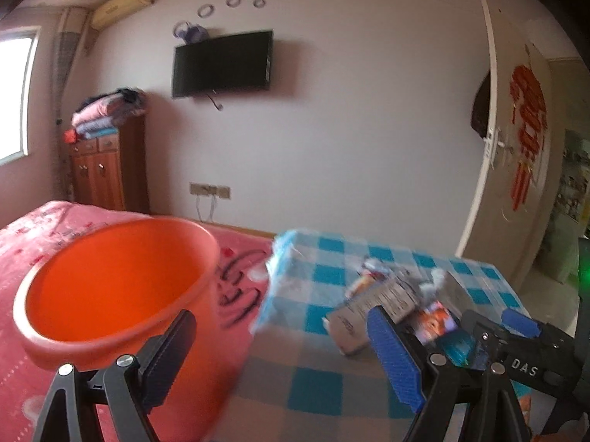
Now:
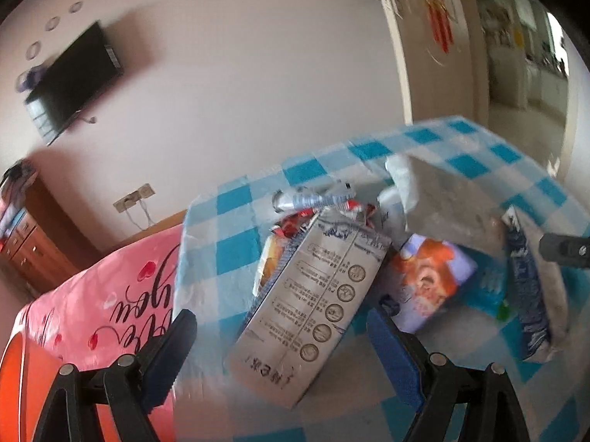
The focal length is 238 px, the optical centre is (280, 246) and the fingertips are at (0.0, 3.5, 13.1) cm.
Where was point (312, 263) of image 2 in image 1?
[387, 292]
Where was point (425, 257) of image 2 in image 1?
[434, 314]
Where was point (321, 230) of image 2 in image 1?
[396, 280]
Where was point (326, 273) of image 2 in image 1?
[392, 298]
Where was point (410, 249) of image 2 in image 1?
[429, 309]
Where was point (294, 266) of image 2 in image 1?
[379, 289]
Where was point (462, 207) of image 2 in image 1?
[461, 304]
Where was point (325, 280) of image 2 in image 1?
[390, 301]
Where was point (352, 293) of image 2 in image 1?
[399, 312]
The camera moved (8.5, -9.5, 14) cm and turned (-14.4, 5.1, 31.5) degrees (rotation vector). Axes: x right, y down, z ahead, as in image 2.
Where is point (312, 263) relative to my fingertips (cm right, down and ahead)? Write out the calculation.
Match in image 1: (387, 292)
Lens distortion: small
With the camera's turn undone = (387, 292) rotated by (14.4, -5.1, -31.5) degrees = (357, 179)
Parallax in y = 179 - 263 = -84 px
Pixels from centre = 179 - 246 = -67 px
Depth = (focal length * move down - pixels from centre * move ahead) / parallax = (238 * (-9.5) - (-67) * 14) / (-84) = (-2261 - (-938)) / (-84) = -1323 / (-84) = 15.8 cm
Right of the camera = (x - centre x) * depth / focal length = (312 - 280) * 15.8 / 238 = 2.1 cm
Down from the camera = (y - centre y) * depth / focal length = (263 - 246) * 15.8 / 238 = 1.1 cm
From the fingertips = (right, down, depth) - fingertips = (2.1, 1.1, 15.8) - (0.0, 3.5, 13.1) = (2.1, -2.4, 2.7) cm
Would the fingertips close on that exact spot? no
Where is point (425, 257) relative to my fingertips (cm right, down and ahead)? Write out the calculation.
Match in image 1: (434, 314)
Lens distortion: too large to triangulate
Depth ~ 13.6 cm
Right of the camera ~ 9.5 cm
Down from the camera ~ 0.7 cm
From the fingertips = (right, down, depth) - fingertips = (9.5, 0.7, 13.6) - (0.0, 3.5, 13.1) = (9.5, -2.8, 0.5) cm
Would the fingertips close on that exact spot? no
